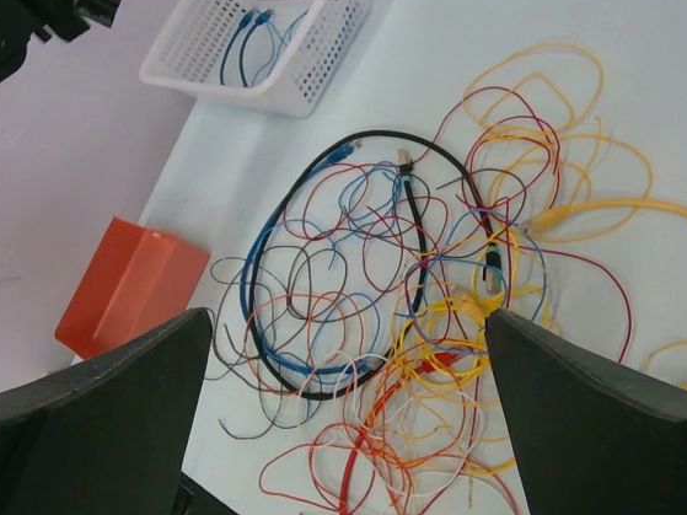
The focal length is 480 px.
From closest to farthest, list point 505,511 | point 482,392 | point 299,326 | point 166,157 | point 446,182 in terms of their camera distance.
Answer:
point 505,511 < point 482,392 < point 446,182 < point 299,326 < point 166,157

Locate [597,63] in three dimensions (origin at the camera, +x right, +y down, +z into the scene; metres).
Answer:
(0.240, -0.183, 0.447)

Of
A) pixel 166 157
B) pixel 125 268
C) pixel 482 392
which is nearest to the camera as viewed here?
pixel 482 392

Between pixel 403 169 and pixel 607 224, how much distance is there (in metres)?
0.211

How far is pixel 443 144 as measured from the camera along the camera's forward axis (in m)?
0.511

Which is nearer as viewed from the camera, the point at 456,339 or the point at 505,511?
the point at 505,511

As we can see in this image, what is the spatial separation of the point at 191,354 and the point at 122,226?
67.0 centimetres

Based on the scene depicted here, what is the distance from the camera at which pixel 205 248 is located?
668 millimetres

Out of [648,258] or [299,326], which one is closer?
[648,258]

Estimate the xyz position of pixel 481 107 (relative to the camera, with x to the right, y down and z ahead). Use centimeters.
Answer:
(14.4, -15.7, 50.3)

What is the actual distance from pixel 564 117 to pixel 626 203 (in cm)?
10.9

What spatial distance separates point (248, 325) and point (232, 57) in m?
0.497

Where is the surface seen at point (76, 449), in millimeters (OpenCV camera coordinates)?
(-44, 31, 78)

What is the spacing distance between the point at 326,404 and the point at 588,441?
0.404 metres

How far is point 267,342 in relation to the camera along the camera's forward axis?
1.775 ft

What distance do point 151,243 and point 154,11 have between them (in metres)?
0.398

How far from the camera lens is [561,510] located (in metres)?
0.097

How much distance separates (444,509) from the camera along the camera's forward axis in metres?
0.374

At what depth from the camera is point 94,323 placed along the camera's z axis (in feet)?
2.393

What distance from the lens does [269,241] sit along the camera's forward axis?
60.3 centimetres

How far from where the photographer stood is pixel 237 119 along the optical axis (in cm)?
74.6

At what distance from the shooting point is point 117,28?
0.767m

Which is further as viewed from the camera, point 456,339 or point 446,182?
point 446,182
